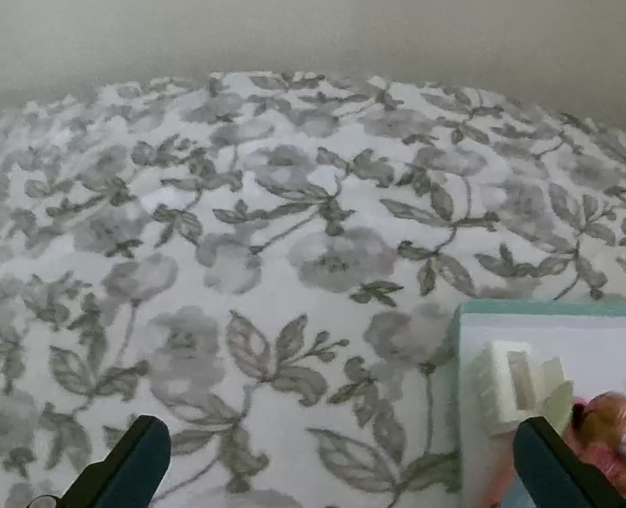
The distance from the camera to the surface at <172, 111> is 17.4 in.
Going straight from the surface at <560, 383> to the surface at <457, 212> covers 6.3 in.
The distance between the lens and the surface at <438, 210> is 12.2 in.
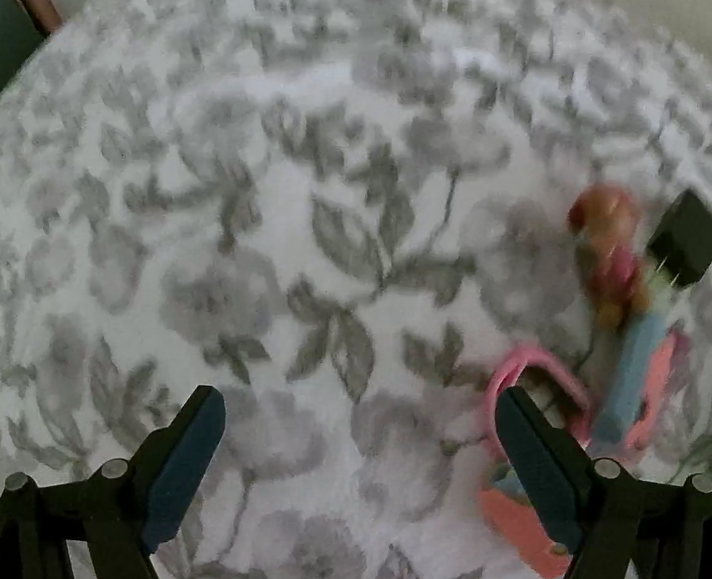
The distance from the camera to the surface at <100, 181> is 8.8 in.
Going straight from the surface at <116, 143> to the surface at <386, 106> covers 8.0 in.
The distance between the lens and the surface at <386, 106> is 8.6 in.
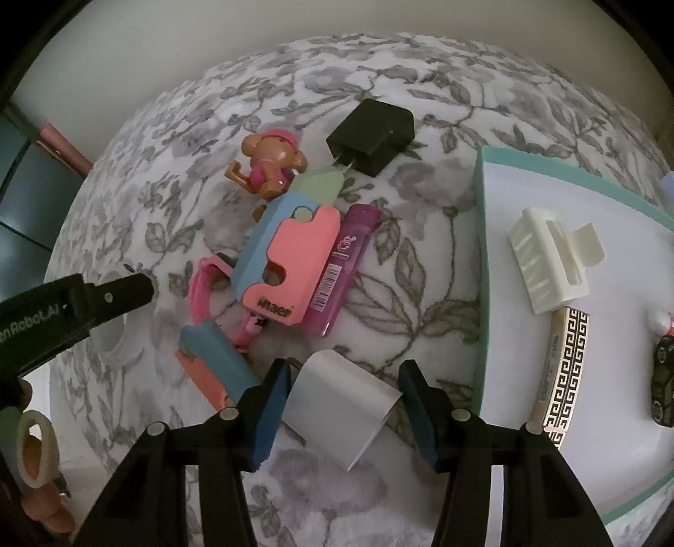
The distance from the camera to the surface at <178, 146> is 8.7 in.
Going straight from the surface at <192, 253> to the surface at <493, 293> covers 8.0 in.
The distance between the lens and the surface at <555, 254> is 3.5 in.
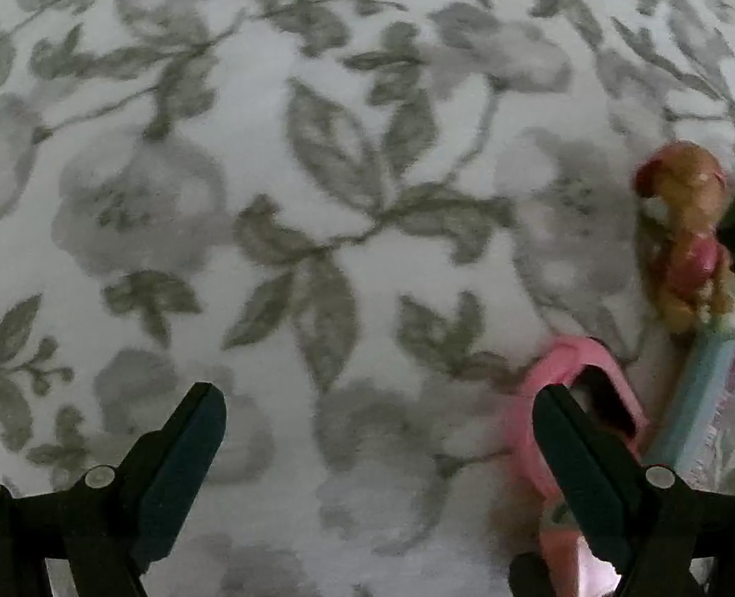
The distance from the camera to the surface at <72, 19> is 5.3 in.
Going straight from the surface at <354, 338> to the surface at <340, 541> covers 2.7 in.
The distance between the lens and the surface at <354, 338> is 5.3 in.
